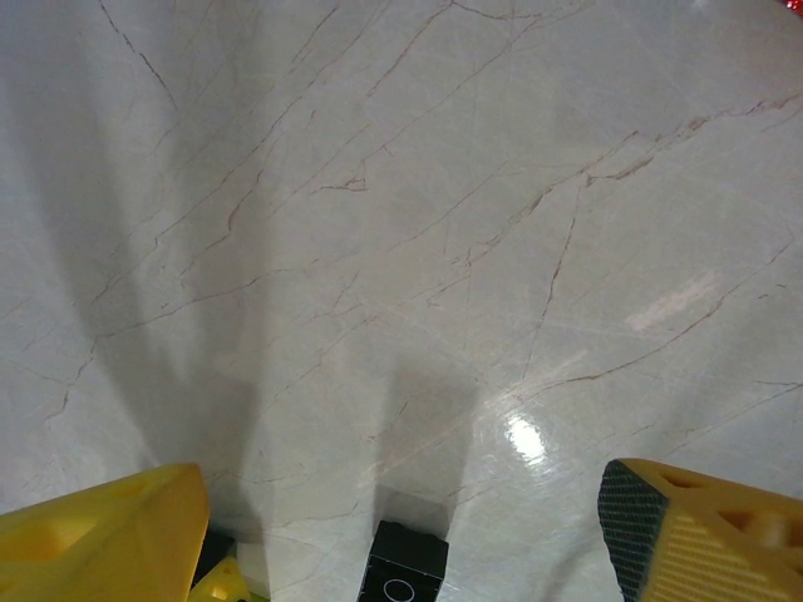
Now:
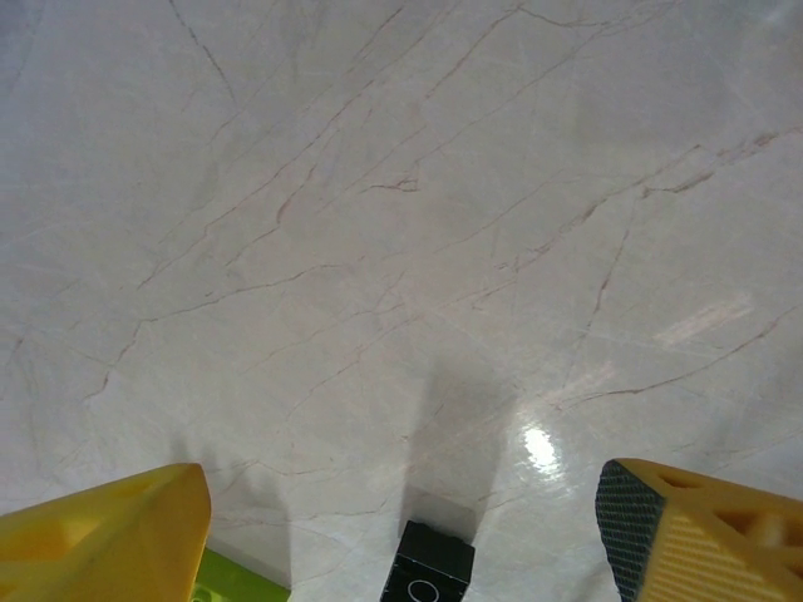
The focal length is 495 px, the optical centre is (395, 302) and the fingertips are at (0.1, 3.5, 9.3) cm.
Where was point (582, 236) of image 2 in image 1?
[531, 226]
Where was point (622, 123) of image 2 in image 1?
[562, 113]
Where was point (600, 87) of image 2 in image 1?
[537, 78]
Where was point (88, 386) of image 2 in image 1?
[48, 407]
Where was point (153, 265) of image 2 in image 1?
[105, 279]
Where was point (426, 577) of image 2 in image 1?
[400, 575]
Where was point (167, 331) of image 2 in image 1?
[125, 346]
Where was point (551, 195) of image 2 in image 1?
[497, 187]
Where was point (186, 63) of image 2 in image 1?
[124, 71]
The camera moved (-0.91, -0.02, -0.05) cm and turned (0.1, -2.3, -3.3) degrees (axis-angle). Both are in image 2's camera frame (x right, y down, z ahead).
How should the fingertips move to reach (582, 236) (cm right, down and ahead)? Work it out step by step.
In image 1: (531, 226)
Lens distortion: small
With the camera's turn undone = (531, 226) rotated by (-0.1, 2.3, 3.3) degrees = (557, 235)
Disparity in x = 557 − 582 = -25 px
Pixels from centre = 557 − 395 = 162 px
Depth = (focal length × move right − pixels from centre × move ahead) ÷ disparity = (495 × (-0.91) − 162 × (-0.05)) ÷ (-25) = (-450.45 − (-8.1)) ÷ (-25) = -442.35 ÷ (-25) = 17.7 cm
Right of the camera = (x − centre x) × depth ÷ focal length = (582 − 395) × 17.7 ÷ 495 = 6.7 cm
Down from the camera = (y − centre y) × depth ÷ focal length = (236 − 302) × 17.7 ÷ 495 = -2.4 cm
Offset = (right, down, depth) − fingertips = (6.7, -2.4, 17.7) − (0.1, 3.5, 9.3) = (6.6, -5.9, 8.4) cm
Between the fingers? no
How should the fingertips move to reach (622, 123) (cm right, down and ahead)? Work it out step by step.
In image 1: (562, 113)
Lens distortion: small
With the camera's turn undone = (562, 113) rotated by (-0.1, 2.3, 3.3) degrees = (595, 122)
Disparity in x = 595 − 622 = -27 px
Pixels from centre = 595 − 395 = 200 px
Depth = (focal length × move right − pixels from centre × move ahead) ÷ disparity = (495 × (-0.91) − 200 × (-0.05)) ÷ (-27) = (-450.45 − (-10)) ÷ (-27) = -440.45 ÷ (-27) = 16.3 cm
Right of the camera ≈ 7.6 cm
Down from the camera ≈ -6.0 cm
Offset = (right, down, depth) − fingertips = (7.6, -6.0, 16.3) − (0.1, 3.5, 9.3) = (7.5, -9.5, 7.0) cm
Between the fingers? no
